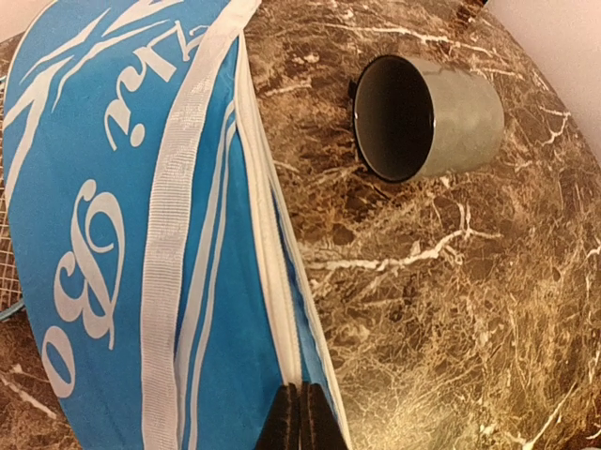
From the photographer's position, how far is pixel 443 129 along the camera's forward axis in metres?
0.167

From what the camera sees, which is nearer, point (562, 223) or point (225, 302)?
point (225, 302)

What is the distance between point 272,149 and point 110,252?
0.133 m

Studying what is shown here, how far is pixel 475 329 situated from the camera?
0.218 meters

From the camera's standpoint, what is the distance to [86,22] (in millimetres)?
212

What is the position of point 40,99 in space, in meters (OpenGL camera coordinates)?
(-0.197, 0.099, -0.185)

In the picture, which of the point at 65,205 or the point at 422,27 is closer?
the point at 65,205

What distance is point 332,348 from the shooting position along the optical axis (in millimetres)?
194

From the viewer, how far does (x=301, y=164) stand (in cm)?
23.3

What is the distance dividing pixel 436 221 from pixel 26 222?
0.986 ft

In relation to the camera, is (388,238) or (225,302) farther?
(388,238)

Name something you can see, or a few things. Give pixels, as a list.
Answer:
- dark cap (423, 116)

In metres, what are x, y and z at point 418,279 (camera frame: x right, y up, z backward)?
(0.092, -0.039, -0.222)

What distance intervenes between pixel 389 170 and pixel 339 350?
5.15 inches

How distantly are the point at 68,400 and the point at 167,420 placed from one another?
68 millimetres

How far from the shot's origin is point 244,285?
168 mm

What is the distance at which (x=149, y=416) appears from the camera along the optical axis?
0.149 metres

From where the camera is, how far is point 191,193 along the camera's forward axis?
17.8 centimetres
